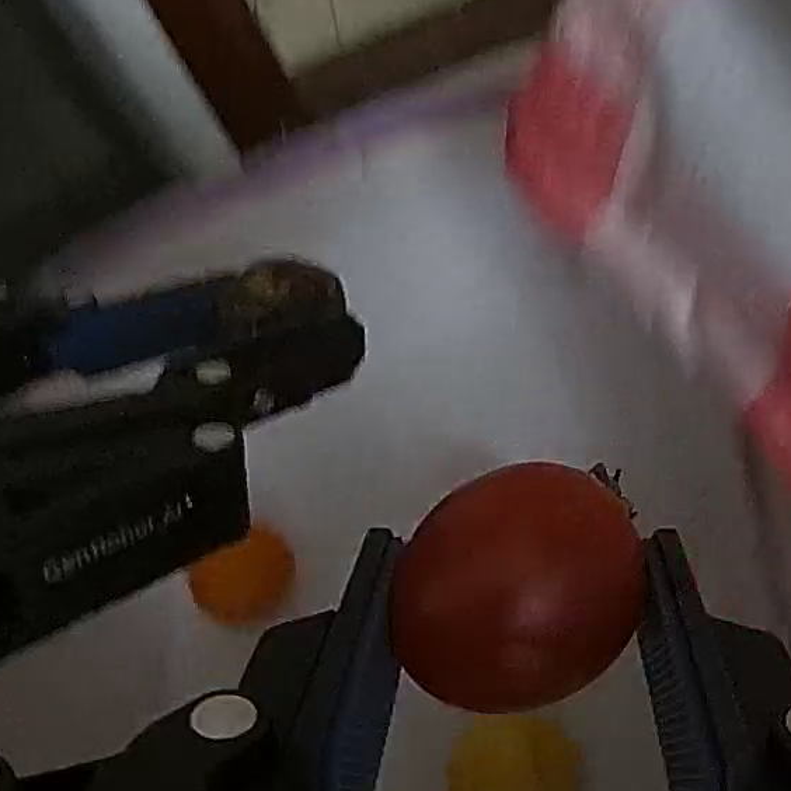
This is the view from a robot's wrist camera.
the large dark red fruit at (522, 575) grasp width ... 3.2 cm.
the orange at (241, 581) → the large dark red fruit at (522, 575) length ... 26.2 cm.
